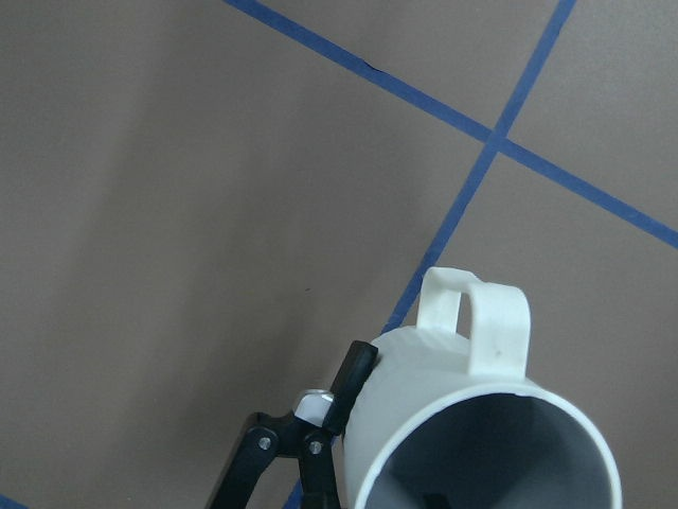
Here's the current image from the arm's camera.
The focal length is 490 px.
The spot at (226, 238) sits 33.6 centimetres from the camera.
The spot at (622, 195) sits 33.5 centimetres from the camera.
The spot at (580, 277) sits 34.2 centimetres from the camera.
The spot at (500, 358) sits 16.0 centimetres from the camera.
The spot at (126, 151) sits 32.8 centimetres from the camera.
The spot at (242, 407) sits 35.1 centimetres from the camera.
